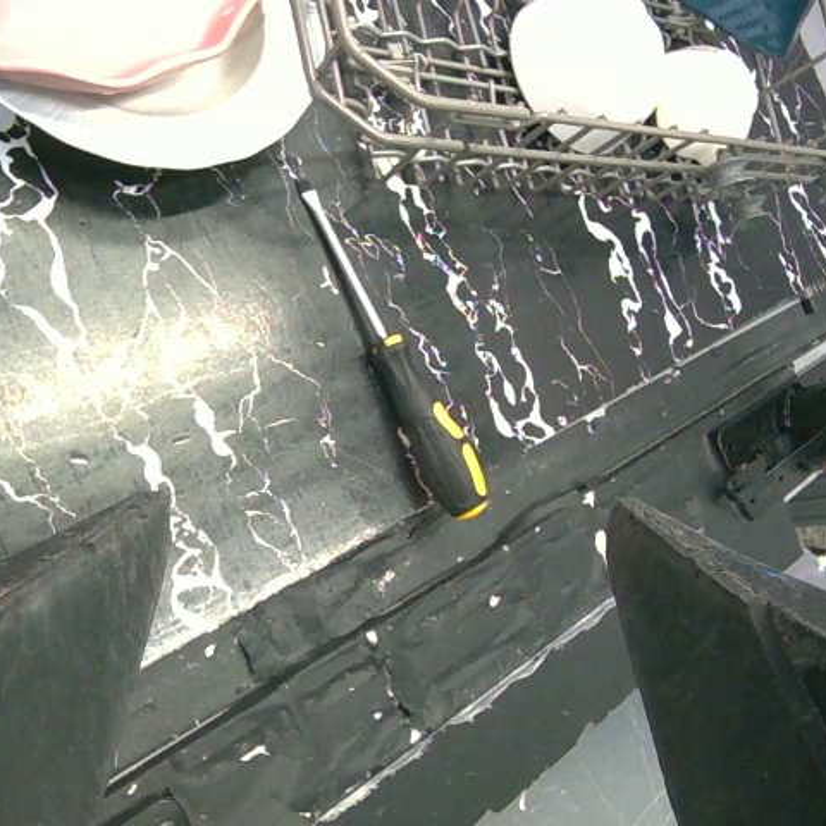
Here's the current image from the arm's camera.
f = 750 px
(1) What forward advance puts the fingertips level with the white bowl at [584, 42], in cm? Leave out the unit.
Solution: 38.0
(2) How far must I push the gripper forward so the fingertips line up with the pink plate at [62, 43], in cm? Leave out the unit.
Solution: 22.5
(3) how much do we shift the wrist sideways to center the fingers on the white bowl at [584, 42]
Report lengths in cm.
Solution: right by 11.6
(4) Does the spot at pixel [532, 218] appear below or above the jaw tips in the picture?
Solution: above
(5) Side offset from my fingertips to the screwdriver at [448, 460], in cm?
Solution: right by 2.9
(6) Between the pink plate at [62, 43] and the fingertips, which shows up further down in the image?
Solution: the fingertips
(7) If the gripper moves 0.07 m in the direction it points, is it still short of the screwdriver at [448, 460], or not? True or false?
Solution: true
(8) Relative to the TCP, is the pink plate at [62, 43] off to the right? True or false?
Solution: false
